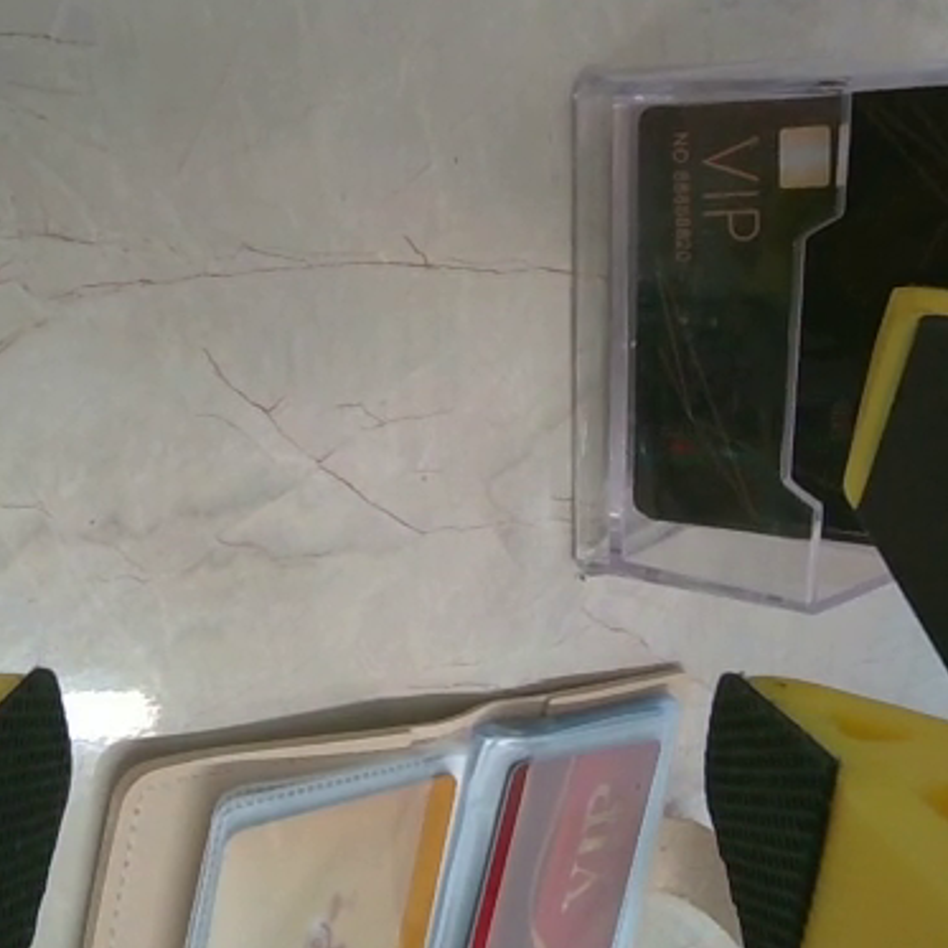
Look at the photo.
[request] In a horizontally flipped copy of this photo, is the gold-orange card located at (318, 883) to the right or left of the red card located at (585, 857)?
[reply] right
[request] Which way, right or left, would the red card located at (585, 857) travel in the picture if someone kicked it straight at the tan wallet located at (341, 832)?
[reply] left
